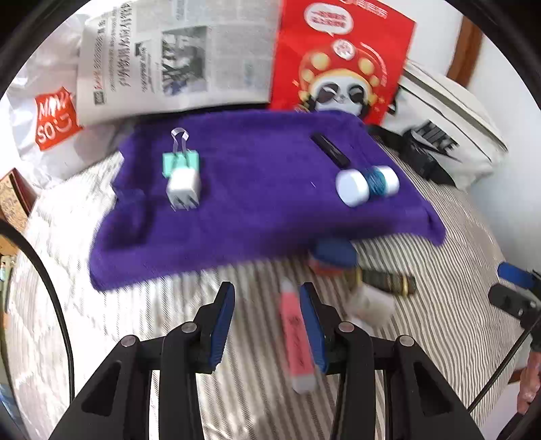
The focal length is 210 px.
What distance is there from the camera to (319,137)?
27.3 cm

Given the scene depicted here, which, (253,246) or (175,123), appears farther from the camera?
(175,123)

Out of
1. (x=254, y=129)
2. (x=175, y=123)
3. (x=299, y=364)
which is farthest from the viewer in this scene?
(x=254, y=129)

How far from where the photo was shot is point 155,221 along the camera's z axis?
0.178 m

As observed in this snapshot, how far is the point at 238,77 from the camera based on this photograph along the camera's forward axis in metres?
0.224

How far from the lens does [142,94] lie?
172mm

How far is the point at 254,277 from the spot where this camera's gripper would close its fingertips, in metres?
0.038

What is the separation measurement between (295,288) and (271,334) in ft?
0.140

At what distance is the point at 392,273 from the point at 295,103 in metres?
0.271

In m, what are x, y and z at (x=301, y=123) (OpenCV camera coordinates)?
(0.052, -0.167, 0.276)

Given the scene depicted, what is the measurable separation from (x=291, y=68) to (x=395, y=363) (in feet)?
1.087

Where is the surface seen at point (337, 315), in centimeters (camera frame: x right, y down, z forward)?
(3.2, 3.6, 8.5)

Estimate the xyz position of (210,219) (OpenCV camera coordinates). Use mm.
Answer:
(-52, -15, 188)

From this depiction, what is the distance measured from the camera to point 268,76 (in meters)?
0.234

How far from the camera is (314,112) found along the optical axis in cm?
27.3

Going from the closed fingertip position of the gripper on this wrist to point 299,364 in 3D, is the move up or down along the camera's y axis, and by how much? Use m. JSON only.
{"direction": "down", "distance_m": 0.055}

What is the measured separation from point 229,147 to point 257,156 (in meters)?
0.042

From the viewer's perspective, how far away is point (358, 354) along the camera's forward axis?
0.060m

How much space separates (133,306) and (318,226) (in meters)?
0.165

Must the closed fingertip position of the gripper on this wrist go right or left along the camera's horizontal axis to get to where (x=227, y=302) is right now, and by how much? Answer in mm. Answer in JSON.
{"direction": "left", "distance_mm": 19}

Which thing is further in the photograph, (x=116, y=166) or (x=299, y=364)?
(x=116, y=166)

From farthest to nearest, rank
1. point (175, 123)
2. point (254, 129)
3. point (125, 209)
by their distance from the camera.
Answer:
point (254, 129), point (175, 123), point (125, 209)

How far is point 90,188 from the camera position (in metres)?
0.206

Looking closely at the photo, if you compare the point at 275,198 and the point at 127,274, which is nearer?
the point at 127,274

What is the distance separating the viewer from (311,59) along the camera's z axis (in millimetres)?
212

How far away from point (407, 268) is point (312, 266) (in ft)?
0.373

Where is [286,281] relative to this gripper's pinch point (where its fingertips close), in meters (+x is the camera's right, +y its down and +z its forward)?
(0.017, 0.003, 0.037)
